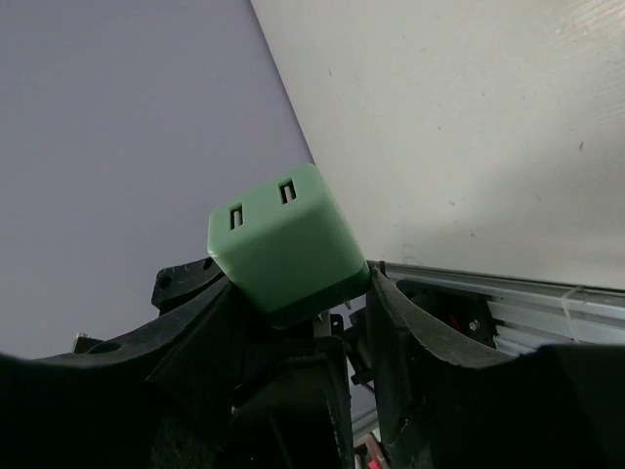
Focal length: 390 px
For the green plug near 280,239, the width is 3.9 cm.
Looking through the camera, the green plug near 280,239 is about 11.3 cm away.
